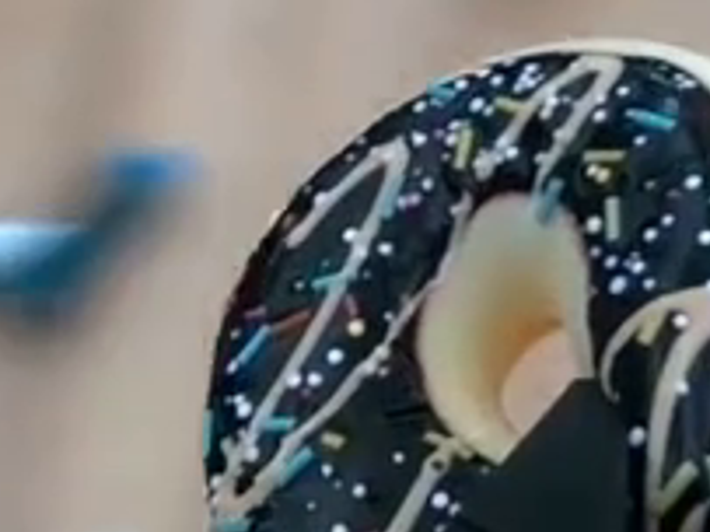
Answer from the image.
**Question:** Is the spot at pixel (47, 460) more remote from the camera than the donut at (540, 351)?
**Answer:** Yes.

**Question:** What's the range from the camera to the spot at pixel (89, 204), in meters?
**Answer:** Around 0.343 m.

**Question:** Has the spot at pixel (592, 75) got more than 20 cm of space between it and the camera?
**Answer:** No.

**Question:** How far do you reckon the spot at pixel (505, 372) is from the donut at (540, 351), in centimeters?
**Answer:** Around 0.4 cm.

